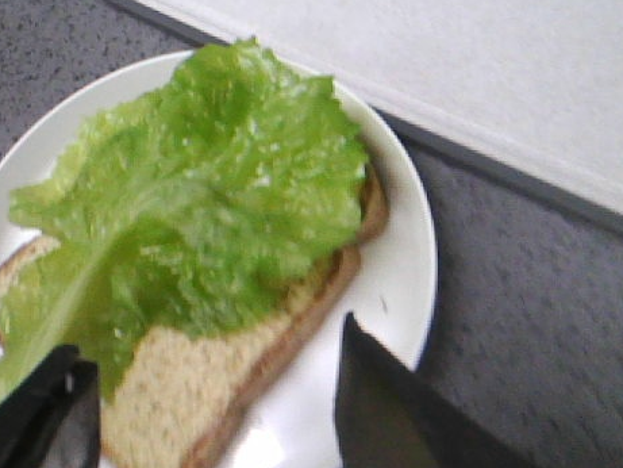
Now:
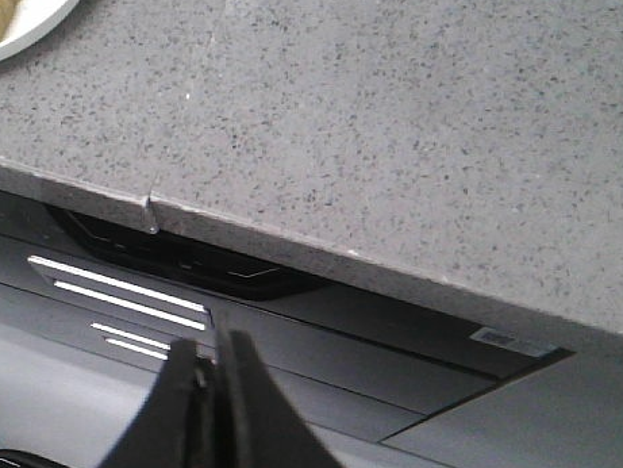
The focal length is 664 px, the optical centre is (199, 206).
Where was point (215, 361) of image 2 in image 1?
on the gripper
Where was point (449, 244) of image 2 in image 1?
out of view
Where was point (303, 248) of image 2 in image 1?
out of view
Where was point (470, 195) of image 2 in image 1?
out of view
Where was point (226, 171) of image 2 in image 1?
out of view
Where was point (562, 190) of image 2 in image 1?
out of view
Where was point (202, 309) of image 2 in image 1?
out of view
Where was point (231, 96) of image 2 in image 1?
out of view
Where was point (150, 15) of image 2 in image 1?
out of view
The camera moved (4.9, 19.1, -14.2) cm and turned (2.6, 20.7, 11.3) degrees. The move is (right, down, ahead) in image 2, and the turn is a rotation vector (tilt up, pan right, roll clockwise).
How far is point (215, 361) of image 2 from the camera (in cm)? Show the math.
Match in image 1: it moves with the camera, so can't triangulate
Depth ≈ 10.3 cm
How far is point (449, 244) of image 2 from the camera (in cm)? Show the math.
Match in image 1: out of view, so can't triangulate
Depth ≈ 28.9 cm
